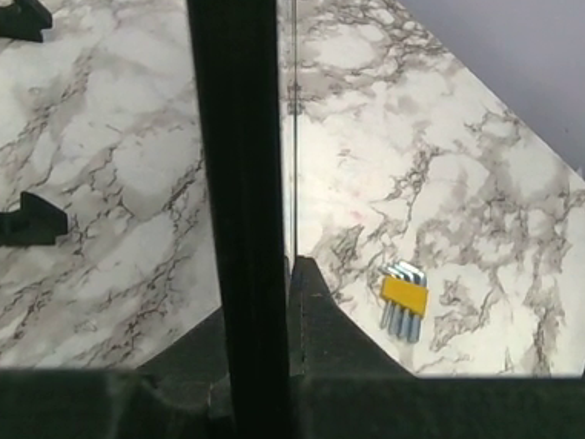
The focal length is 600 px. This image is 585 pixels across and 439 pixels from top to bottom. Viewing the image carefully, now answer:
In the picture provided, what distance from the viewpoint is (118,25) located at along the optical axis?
1.426 feet

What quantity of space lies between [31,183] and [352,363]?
0.993 feet

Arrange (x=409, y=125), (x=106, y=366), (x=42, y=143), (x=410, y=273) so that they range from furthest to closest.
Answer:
(x=409, y=125) → (x=410, y=273) → (x=42, y=143) → (x=106, y=366)

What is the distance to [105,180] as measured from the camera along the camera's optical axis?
0.363 meters

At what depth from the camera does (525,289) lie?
49.2cm

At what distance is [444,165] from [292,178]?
6.56 inches

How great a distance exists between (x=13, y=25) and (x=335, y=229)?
0.249m

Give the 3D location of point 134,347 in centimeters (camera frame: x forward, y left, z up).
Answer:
(31.9, 8.2, -6.7)

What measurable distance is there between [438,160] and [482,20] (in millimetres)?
209

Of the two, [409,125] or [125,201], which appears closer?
[125,201]

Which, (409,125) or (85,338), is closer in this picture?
(85,338)

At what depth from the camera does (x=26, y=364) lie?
0.956ft

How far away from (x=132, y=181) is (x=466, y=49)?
441mm

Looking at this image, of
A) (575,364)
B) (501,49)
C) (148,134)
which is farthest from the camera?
(501,49)

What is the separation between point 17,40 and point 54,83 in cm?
3.9

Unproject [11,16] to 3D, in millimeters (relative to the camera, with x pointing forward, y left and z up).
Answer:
(373, 175, 127)

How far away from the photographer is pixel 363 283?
41.5cm

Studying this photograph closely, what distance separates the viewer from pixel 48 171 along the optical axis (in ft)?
1.145

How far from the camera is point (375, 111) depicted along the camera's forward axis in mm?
523

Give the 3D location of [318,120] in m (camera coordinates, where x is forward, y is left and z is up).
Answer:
(0.483, -0.021, 0.080)

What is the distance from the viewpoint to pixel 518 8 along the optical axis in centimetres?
61.0

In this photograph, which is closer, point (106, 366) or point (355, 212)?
point (106, 366)

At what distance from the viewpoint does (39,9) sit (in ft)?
1.234
